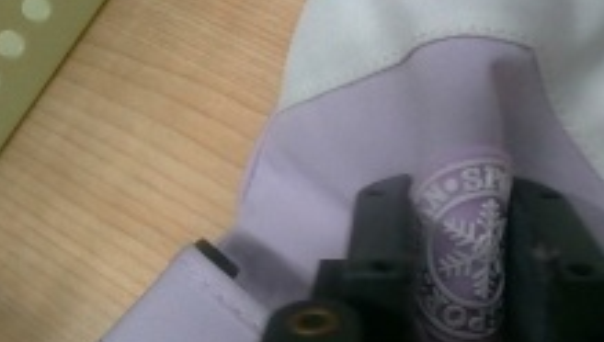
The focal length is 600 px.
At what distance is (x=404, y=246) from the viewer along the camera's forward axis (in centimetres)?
8.1

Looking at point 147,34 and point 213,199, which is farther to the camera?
point 147,34

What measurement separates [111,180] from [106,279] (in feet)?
0.110

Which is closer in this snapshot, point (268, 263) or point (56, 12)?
point (268, 263)

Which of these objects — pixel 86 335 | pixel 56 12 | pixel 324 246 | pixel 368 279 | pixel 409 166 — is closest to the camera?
pixel 368 279

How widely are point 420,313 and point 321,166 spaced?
4.7 centimetres

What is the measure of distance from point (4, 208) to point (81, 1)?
0.254ft

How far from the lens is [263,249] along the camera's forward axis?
0.147m

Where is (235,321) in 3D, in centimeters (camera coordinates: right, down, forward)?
(-1.0, 2.5, 9.9)

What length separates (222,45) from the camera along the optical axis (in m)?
0.214

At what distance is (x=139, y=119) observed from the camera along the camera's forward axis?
0.214 meters

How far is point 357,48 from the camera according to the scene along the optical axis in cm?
11.7

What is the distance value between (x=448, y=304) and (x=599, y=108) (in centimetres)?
4.9

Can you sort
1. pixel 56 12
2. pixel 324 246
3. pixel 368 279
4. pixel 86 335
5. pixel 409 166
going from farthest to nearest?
pixel 56 12 > pixel 86 335 > pixel 324 246 > pixel 409 166 > pixel 368 279

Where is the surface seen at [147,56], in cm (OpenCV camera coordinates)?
(-5.3, -4.0, 22.3)

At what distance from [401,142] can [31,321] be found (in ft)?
0.475

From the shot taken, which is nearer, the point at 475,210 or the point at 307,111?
the point at 475,210

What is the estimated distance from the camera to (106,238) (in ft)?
0.661

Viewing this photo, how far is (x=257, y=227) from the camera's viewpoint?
0.147m

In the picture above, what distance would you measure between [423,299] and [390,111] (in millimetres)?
38

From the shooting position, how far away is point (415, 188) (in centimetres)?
9.8

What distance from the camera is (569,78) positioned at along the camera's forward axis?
0.105 m

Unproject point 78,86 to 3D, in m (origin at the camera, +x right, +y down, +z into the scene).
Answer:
(-0.078, -0.029, 0.229)
